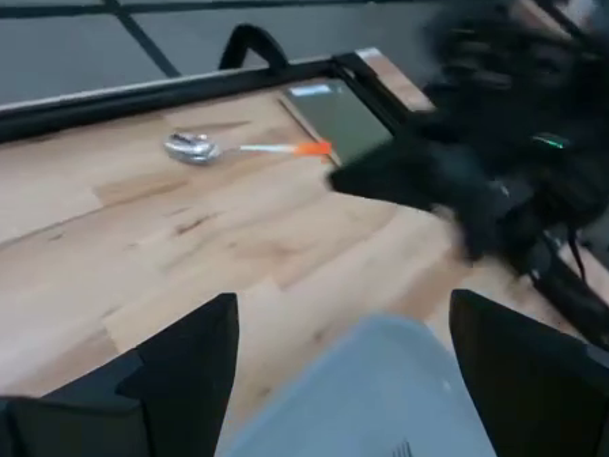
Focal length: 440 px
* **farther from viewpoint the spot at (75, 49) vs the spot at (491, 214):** the spot at (75, 49)
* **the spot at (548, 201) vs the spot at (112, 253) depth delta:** 190 mm
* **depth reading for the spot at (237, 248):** 426 mm
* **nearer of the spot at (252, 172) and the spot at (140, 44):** the spot at (252, 172)
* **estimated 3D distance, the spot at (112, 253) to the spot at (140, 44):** 1826 mm
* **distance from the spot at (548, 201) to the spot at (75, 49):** 1797 mm
